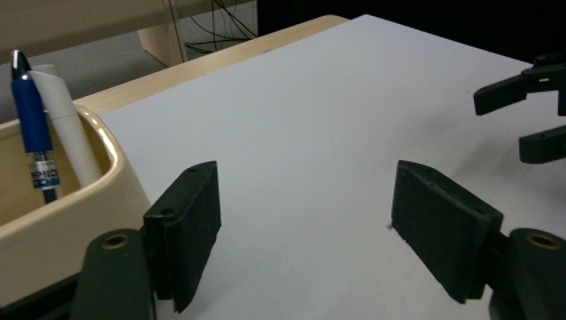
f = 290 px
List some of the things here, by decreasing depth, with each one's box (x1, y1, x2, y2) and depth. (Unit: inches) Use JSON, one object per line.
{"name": "white pen", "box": [29, 65, 101, 188], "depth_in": 6.1}
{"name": "blue pen", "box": [11, 49, 60, 203], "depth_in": 6.0}
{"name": "beige plastic container", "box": [0, 107, 150, 308], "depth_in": 4.6}

